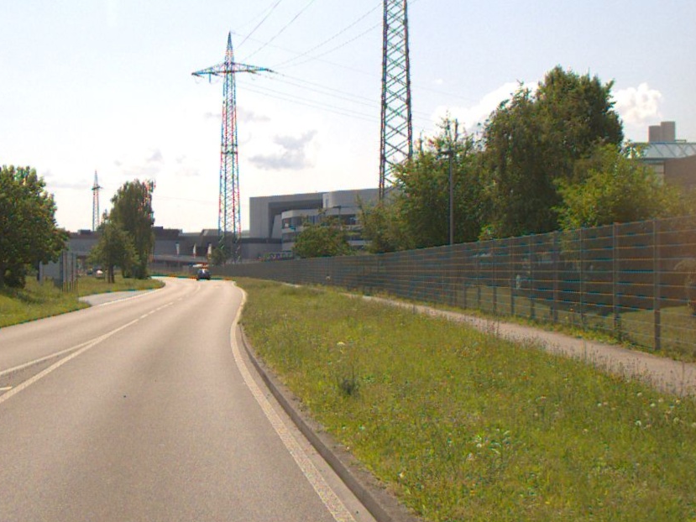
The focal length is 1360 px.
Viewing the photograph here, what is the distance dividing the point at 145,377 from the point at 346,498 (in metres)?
10.7

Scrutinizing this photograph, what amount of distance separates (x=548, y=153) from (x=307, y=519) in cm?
4969

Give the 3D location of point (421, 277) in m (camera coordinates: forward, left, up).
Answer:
(52.97, -2.80, -0.59)

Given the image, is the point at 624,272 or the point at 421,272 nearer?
the point at 624,272

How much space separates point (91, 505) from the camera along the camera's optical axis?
8.80 meters

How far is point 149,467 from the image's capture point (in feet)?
34.6

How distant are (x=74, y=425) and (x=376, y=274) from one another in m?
56.4

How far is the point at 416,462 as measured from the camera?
930 cm

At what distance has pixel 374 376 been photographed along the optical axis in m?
16.8

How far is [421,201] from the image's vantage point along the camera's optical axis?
63.7 metres

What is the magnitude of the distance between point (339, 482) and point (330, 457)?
1135 millimetres

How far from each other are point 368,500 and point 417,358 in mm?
11181

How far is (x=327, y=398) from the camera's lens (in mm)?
13859

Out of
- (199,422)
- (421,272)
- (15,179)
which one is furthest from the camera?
(15,179)

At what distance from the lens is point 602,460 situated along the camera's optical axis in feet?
32.1

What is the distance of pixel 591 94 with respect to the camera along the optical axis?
213 ft

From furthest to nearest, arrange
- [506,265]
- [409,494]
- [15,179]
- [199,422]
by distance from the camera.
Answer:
[15,179] > [506,265] > [199,422] > [409,494]

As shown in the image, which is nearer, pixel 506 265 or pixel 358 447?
pixel 358 447

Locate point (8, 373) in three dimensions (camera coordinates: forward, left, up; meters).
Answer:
(20.73, 5.27, -1.68)

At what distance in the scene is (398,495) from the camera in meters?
8.74

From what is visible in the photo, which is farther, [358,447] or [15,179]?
[15,179]

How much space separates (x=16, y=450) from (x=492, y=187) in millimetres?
52697

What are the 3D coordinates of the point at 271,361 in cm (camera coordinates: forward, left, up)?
(2019, 113, -142)
